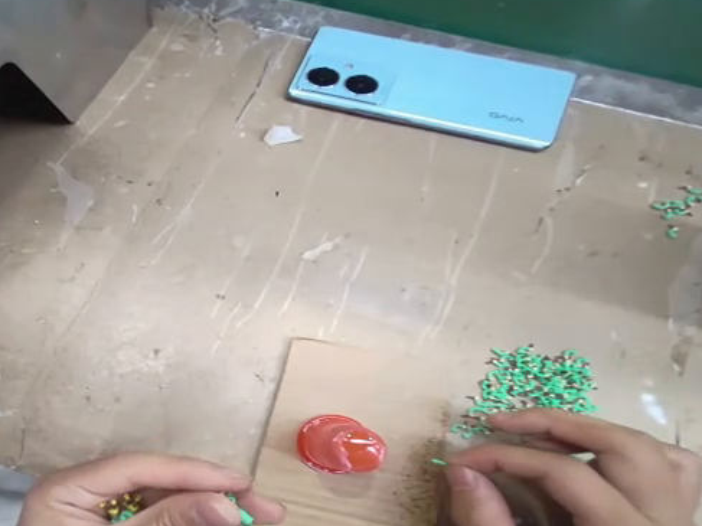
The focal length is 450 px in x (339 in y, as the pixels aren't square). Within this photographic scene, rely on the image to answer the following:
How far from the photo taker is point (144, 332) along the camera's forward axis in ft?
0.744

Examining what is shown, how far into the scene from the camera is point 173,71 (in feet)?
1.037

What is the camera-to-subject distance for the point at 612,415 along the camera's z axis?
11.62 inches

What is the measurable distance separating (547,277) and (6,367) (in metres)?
0.314

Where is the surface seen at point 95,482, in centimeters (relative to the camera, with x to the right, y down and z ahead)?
(-8.7, 10.7, 13.3)

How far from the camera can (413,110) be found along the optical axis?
347 mm

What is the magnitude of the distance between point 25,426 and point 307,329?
0.171 m

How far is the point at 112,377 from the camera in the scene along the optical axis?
208mm

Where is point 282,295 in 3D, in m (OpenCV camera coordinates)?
(-0.036, 0.023, 0.267)

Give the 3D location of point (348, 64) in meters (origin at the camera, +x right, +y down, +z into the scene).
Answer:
(-0.010, -0.161, 0.348)

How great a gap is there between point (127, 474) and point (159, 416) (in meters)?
0.075

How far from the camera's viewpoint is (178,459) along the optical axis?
5.56 inches

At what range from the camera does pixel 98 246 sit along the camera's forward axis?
242 millimetres

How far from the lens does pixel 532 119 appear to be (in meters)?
0.370

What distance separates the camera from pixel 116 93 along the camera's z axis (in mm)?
297
